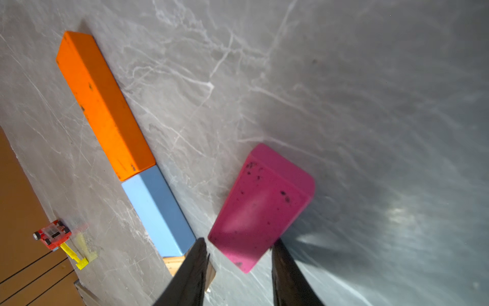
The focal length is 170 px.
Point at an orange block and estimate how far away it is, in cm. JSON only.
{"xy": [80, 61], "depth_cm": 10.2}
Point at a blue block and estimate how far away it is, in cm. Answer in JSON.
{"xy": [146, 188], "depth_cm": 11.1}
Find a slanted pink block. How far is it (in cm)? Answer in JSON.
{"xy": [272, 191], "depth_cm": 6.9}
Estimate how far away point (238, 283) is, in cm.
12.3
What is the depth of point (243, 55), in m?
0.073
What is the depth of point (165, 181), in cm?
12.4
